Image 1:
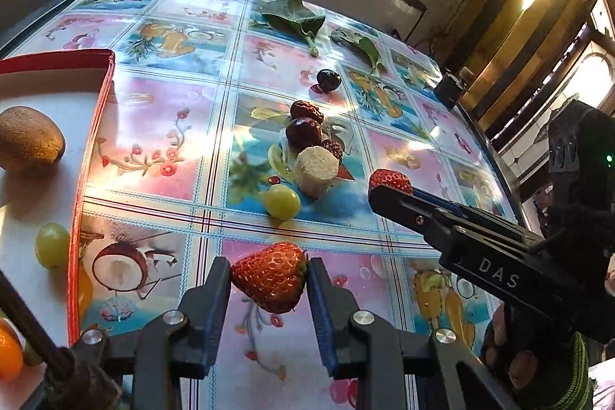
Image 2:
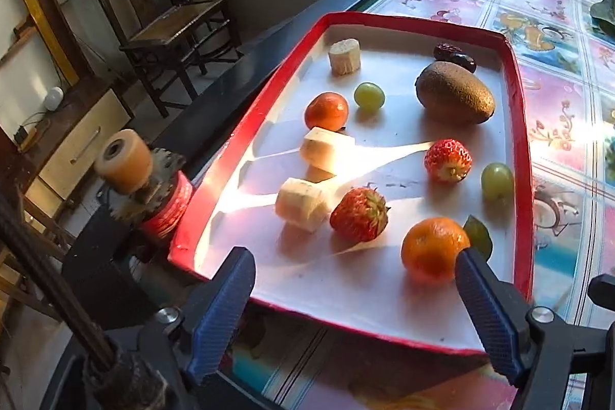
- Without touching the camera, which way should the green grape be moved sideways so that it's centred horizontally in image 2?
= left
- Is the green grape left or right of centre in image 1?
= left
